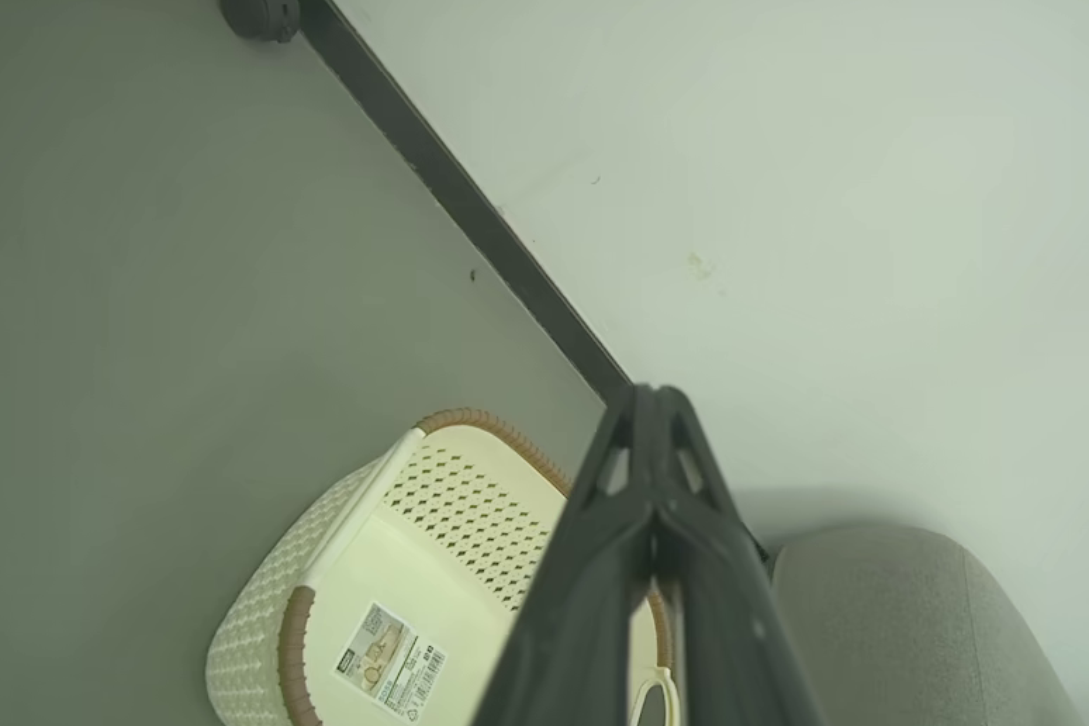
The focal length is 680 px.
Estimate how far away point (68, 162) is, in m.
0.453
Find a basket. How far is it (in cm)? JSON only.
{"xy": [363, 632], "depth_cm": 51.7}
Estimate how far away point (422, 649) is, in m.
0.552
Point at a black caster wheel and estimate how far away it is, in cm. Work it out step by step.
Location: (256, 6)
Edges: (220, 3), (299, 11)
Span in pixels = √((299 - 220)² + (11 - 3)²) = 79 px
Actual span ≈ 6.6 cm
Depth = focal length × actual span / span in pixels = 680 × 6.6 / 79 = 56.8 cm
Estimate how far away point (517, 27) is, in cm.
61.1
